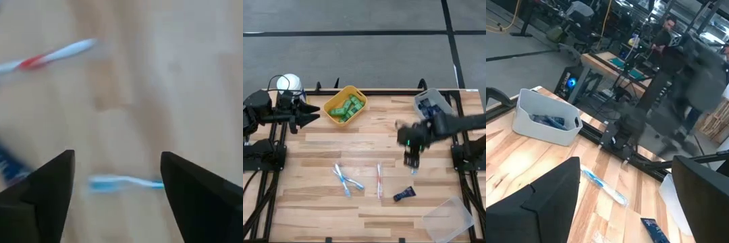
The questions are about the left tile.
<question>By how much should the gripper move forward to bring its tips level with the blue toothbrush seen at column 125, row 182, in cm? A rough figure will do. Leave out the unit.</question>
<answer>13</answer>
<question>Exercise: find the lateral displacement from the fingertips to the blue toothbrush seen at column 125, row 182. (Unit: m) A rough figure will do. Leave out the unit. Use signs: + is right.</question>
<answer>0.02</answer>
